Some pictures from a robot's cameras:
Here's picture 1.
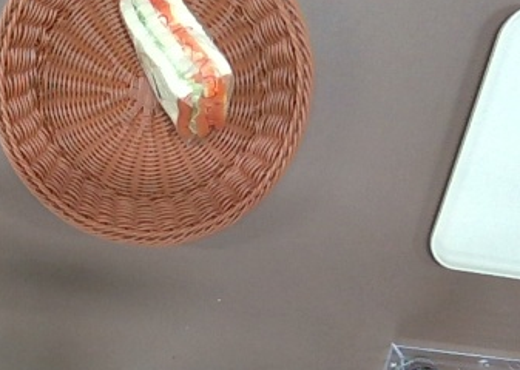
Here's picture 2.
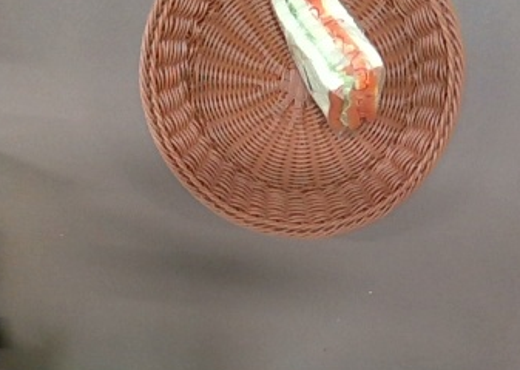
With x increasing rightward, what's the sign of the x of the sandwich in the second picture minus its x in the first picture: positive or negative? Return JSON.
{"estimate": "positive"}

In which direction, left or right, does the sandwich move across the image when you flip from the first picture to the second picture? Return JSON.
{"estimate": "right"}

